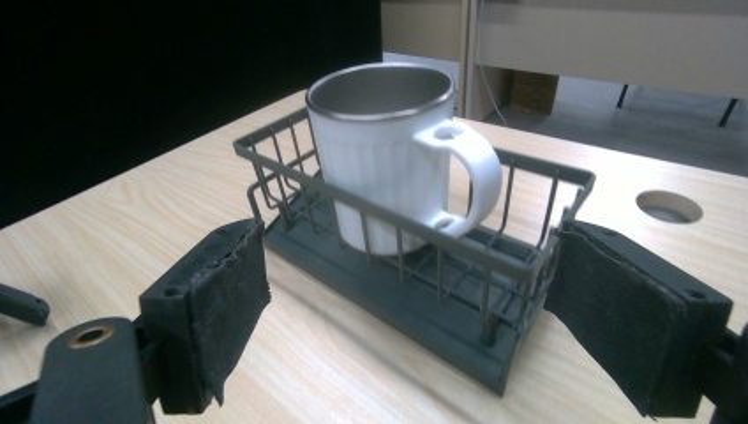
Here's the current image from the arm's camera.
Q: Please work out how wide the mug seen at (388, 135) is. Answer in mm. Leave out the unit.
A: 122
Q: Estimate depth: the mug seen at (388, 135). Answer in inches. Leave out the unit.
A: 8
